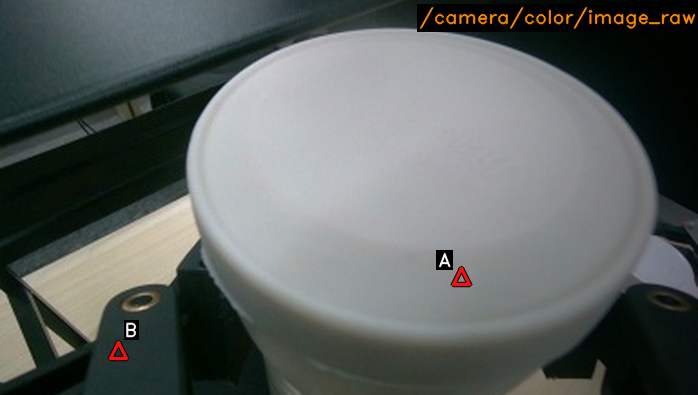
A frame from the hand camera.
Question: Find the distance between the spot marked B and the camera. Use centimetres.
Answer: 6.6 cm

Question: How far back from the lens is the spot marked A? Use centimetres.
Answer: 6.2 cm

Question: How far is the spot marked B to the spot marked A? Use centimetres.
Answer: 5.9 cm

